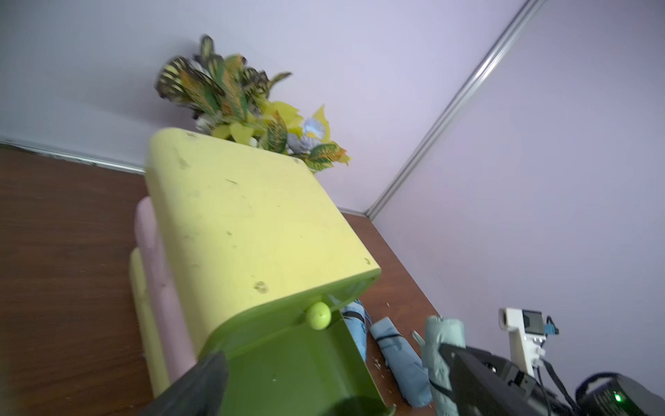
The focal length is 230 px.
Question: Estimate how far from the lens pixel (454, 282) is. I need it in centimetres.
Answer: 74.5 cm

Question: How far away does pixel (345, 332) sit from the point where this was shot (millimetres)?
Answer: 316 mm

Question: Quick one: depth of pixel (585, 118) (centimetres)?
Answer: 55.8 cm

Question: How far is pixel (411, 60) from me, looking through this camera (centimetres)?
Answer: 60.2 cm

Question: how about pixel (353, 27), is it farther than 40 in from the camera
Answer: No

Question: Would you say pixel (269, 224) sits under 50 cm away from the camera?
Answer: Yes

